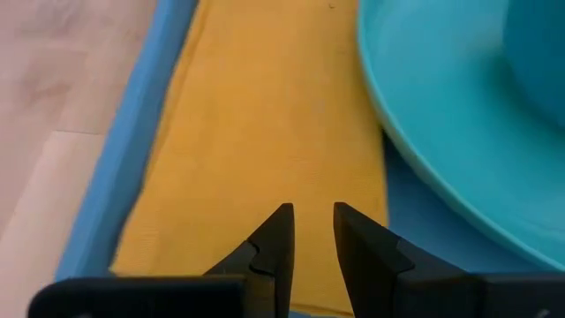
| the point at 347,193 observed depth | 5.4 in |
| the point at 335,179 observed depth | 5.5 in |
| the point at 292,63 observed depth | 6.7 in |
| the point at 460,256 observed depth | 5.4 in |
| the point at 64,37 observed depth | 6.9 in |
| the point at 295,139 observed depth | 5.9 in |
